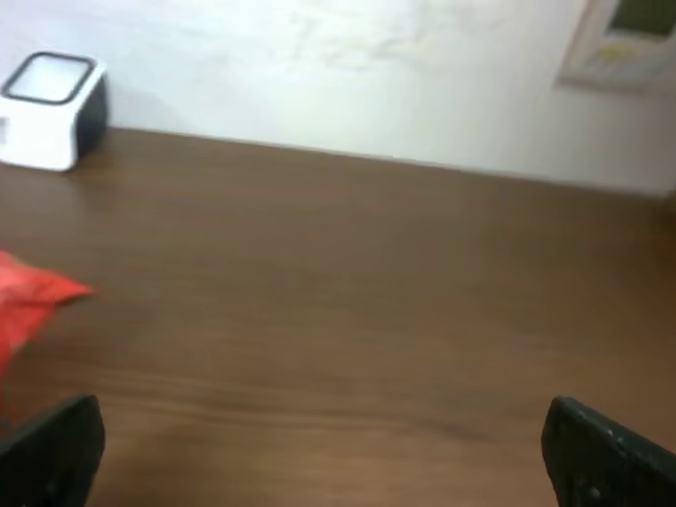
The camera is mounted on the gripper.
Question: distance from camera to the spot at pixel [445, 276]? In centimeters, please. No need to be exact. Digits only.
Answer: 43

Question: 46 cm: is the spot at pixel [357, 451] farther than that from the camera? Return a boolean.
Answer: False

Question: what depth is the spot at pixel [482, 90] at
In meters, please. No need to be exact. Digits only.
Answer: 0.58

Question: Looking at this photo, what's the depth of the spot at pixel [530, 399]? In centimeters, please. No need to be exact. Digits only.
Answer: 33

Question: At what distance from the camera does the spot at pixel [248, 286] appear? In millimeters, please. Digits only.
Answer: 371

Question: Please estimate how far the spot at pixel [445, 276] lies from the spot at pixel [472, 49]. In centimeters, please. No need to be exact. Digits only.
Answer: 30

